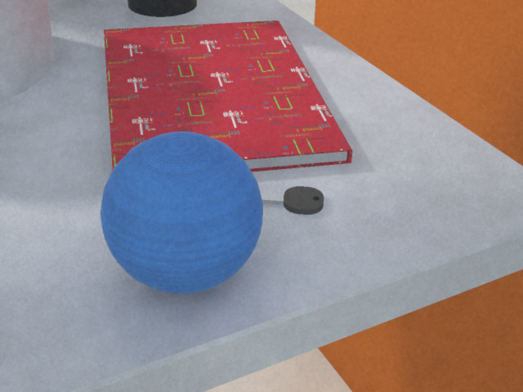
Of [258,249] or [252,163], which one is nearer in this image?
[258,249]

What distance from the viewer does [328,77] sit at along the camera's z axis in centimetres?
54.2

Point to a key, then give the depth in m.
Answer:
(297, 200), 0.407 m

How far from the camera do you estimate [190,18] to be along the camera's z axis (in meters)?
0.63

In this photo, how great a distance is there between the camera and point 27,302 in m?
0.34

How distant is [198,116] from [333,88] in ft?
0.36

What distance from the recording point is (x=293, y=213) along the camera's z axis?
403 millimetres

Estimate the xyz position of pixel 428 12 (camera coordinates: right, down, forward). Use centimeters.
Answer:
(21.7, -23.9, 97.3)

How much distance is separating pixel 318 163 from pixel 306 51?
16.4 centimetres

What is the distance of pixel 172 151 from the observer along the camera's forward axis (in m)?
0.31

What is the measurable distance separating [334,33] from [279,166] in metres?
0.79

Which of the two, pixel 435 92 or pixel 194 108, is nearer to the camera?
pixel 194 108

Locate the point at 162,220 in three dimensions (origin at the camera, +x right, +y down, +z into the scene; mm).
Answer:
(-40, 10, 303)

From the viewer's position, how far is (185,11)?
0.64 m

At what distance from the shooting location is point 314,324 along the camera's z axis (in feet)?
1.15

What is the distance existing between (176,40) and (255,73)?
0.269 ft

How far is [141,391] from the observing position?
1.040 ft

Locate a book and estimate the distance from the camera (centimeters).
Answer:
(220, 93), 49.6 centimeters
